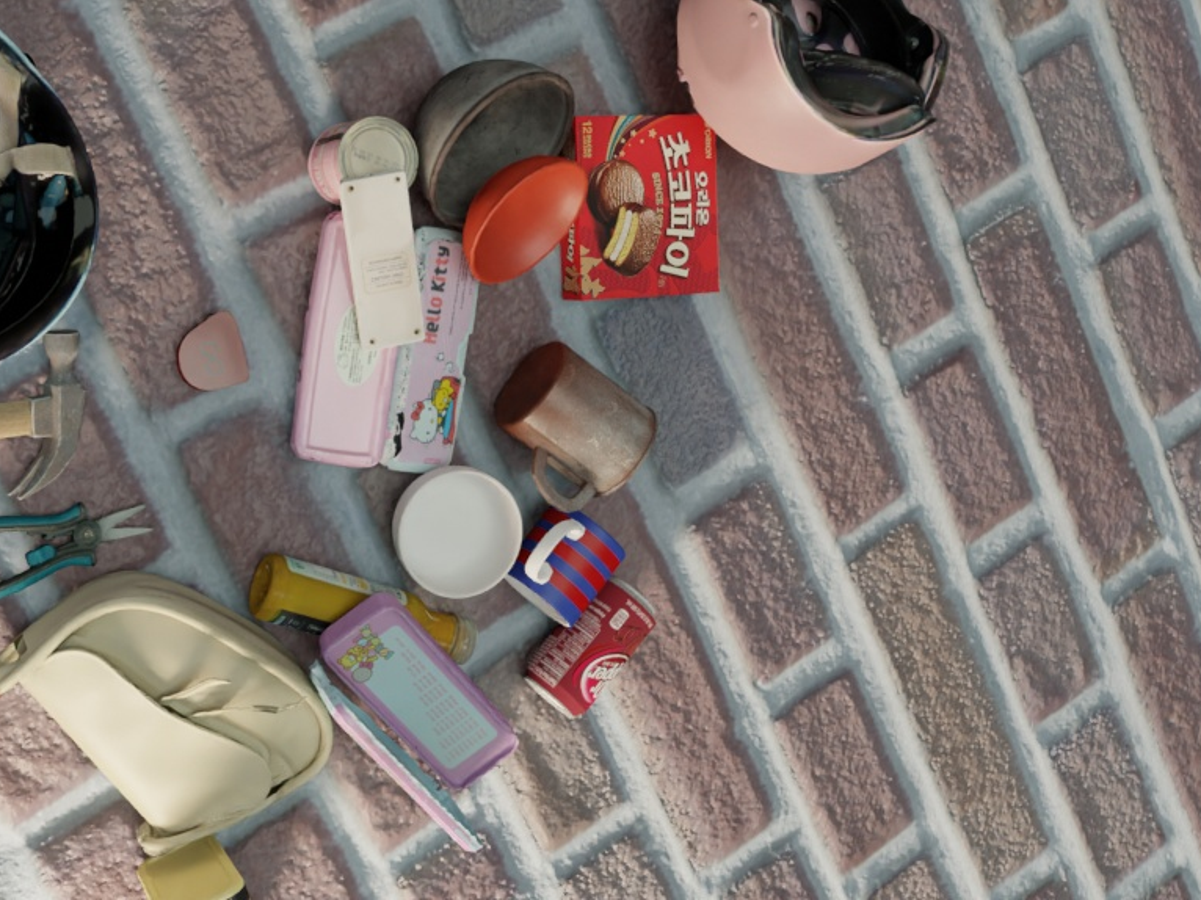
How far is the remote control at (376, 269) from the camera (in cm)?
109.2
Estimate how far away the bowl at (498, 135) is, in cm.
113.5
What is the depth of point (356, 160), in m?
1.083
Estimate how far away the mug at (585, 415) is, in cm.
117.8
